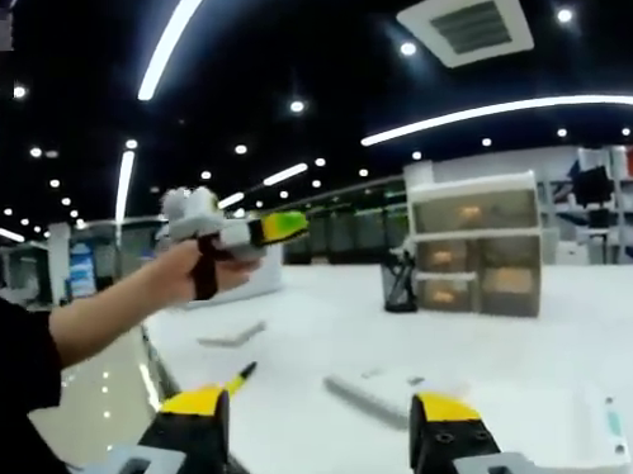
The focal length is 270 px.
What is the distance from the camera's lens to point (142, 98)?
80.75 inches

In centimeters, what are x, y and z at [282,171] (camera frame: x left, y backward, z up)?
(70.0, -539.0, 134.8)

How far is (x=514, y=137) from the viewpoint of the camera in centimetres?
375.7

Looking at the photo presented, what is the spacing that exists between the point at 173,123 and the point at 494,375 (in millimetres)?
4063

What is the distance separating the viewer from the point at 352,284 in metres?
0.889

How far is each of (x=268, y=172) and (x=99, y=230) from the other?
4.197 meters

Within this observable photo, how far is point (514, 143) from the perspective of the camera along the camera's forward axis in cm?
386.0

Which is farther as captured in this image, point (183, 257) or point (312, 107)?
point (312, 107)

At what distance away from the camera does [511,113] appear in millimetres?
3213

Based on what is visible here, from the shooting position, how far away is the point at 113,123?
2.616m

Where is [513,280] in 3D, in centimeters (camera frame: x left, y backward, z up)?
(-30.2, -33.0, -5.8)

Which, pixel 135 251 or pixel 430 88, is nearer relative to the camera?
pixel 430 88

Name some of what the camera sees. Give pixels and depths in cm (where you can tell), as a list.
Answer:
- pen [242, 377]: 26.5 cm
- white tray [566, 432]
- flat case [383, 388]: 20.4 cm

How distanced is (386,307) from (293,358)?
0.248 metres

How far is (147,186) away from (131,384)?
14.322 feet

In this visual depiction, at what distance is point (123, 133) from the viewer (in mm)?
2940

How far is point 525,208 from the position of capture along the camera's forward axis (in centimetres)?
31.0

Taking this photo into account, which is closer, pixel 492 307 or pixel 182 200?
pixel 182 200
